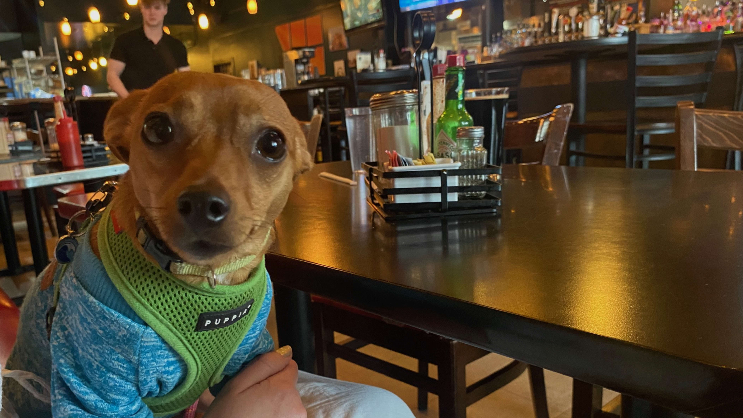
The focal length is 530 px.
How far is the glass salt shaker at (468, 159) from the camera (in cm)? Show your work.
Edges: (470, 126), (469, 196)
Physical size ≈ 14.7 cm
Size in pixels = sqrt((470 - 469)^2 + (196 - 126)^2) = 70 px
Distance = focal length * physical size / size in pixels = 530 * 14.7 / 70 = 111.3 cm
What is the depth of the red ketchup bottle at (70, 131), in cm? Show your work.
Edges: (59, 95), (70, 168)
Physical size ≈ 29.6 cm
Size in pixels = sqrt((70 - 59)^2 + (168 - 95)^2) = 74 px
Distance = focal length * physical size / size in pixels = 530 * 29.6 / 74 = 212.0 cm
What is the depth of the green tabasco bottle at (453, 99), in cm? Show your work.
Edges: (463, 54), (445, 157)
Physical size ≈ 23.3 cm
Size in pixels = sqrt((463 - 445)^2 + (157 - 54)^2) = 105 px
Distance = focal length * physical size / size in pixels = 530 * 23.3 / 105 = 117.6 cm
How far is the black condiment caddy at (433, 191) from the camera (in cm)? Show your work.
Edges: (368, 191), (501, 192)
Physical size ≈ 24.4 cm
Size in pixels = sqrt((501 - 368)^2 + (192 - 191)^2) = 133 px
Distance = focal length * physical size / size in pixels = 530 * 24.4 / 133 = 97.2 cm
